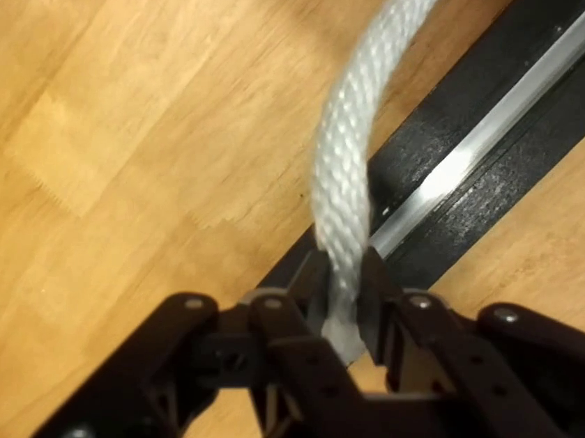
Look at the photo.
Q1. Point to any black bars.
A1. (503, 184)

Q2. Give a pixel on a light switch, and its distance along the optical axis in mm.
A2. I don't see the light switch anywhere in the frame.

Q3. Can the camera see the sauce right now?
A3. Nope.

